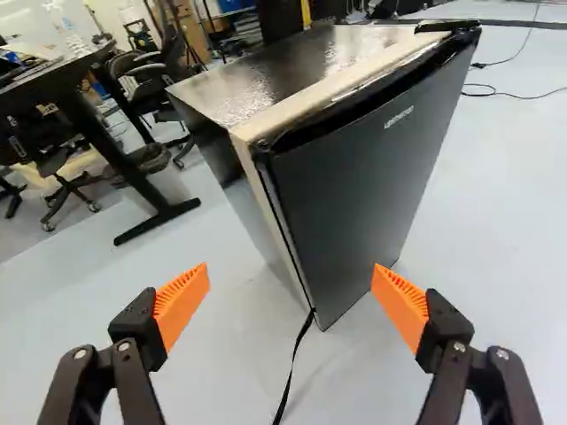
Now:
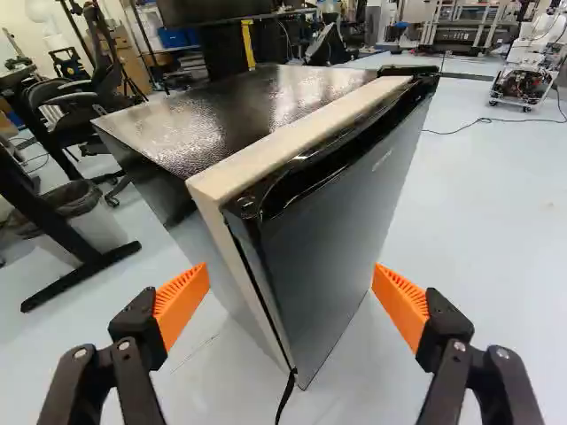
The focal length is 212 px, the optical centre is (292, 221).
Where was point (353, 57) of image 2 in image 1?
[426, 6]
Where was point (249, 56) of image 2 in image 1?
[305, 13]
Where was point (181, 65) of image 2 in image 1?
[236, 29]
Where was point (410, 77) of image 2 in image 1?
[447, 32]
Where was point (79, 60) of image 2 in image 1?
[148, 32]
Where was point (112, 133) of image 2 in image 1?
[181, 98]
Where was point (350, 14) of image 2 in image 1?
out of view
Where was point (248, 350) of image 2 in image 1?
[280, 293]
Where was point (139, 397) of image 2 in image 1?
on the gripper
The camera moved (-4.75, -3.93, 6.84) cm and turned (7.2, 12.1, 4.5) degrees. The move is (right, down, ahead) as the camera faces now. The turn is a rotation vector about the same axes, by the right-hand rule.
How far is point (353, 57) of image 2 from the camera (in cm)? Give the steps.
Same point in image 1: (426, 6)
Lens distortion: too large to triangulate
Estimated depth ≈ 520.0 cm
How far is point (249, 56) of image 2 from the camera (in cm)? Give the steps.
Same point in image 1: (305, 13)
Lens distortion: small
With the camera's turn undone = (305, 13) rotated by (-7.2, -12.1, -4.5) degrees = (247, 58)
Parallax in x = 247 − 249 = -2 px, too small to triangulate
Estimated depth ≈ 388.8 cm
